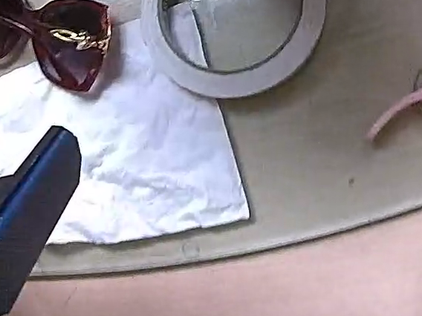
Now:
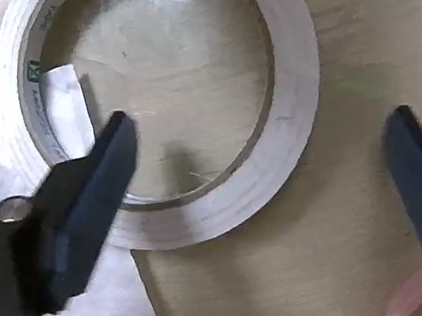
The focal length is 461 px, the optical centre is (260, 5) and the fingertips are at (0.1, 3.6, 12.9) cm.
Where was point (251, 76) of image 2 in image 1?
[289, 6]
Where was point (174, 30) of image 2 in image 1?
out of view
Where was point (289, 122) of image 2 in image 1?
[308, 29]
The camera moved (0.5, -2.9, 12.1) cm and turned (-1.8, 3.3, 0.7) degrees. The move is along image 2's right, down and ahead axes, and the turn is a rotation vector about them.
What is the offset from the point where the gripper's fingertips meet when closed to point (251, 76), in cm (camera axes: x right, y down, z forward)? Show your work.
In image 1: (289, 6)
Lens distortion: small
Without the rotation = (289, 6) rotated by (1.8, -3.3, -0.7) degrees = (262, -9)
Shift in y = -9 - 76 = -85 px
Pixels from centre = -9 - 5 = -14 px
Depth = (focal length * move down - pixels from centre * move ahead) / shift = (461 * (-2.9) - (-14) * 12.1) / (-85) = (-1336.9 - (-169.4)) / (-85) = -1167.5 / (-85) = 13.7 cm
Right of the camera = (x - centre x) * depth / focal length = (251 - 260) * 13.7 / 461 = -0.3 cm
Down from the camera = (y - centre y) * depth / focal length = (76 - 5) * 13.7 / 461 = 2.1 cm
Offset = (right, down, depth) - fingertips = (-0.3, 2.1, 13.7) - (0.1, 3.6, 12.9) = (-0.4, -1.5, 0.8) cm
Between the fingers? maybe
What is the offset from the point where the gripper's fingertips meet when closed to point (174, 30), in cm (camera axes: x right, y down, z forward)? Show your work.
In image 1: out of view, so can't triangulate
Depth by eye: about 14.1 cm
Right of the camera = (x - centre x) * depth / focal length = (174 - 260) * 14.1 / 461 = -2.6 cm
Down from the camera = (y - centre y) * depth / focal length = (30 - 5) * 14.1 / 461 = 0.8 cm
Offset = (right, down, depth) - fingertips = (-2.6, 0.8, 14.1) - (0.1, 3.6, 12.9) = (-2.7, -2.8, 1.2) cm
Between the fingers? no
